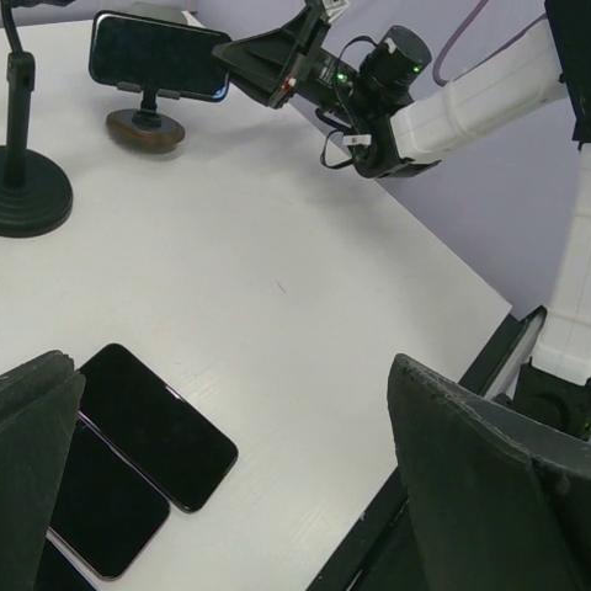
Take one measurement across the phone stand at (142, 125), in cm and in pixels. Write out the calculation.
True span ~ 6.0 cm
Edge pixels: (131, 110), (162, 153)
Span in the image = sqrt((162 - 131)**2 + (153 - 110)**2) = 53 px
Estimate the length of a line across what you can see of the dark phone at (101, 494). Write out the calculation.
True span ~ 6.8 cm
Edge pixels: (60, 540), (129, 466)
Span in the image = sqrt((129 - 60)**2 + (540 - 466)**2) = 101 px
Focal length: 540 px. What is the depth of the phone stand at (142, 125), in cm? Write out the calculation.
Depth = focal length * true span / span in the image = 540 * 6.0 / 53 = 61.1 cm
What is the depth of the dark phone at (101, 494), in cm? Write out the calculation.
Depth = focal length * true span / span in the image = 540 * 6.8 / 101 = 36.4 cm
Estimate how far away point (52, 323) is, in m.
0.46
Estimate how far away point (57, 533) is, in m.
0.36
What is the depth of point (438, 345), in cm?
63.8
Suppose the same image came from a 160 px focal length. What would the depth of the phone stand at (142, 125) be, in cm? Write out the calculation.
Depth = focal length * true span / span in the image = 160 * 6.0 / 53 = 18.1 cm
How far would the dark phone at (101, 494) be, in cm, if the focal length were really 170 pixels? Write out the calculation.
Depth = focal length * true span / span in the image = 170 * 6.8 / 101 = 11.4 cm
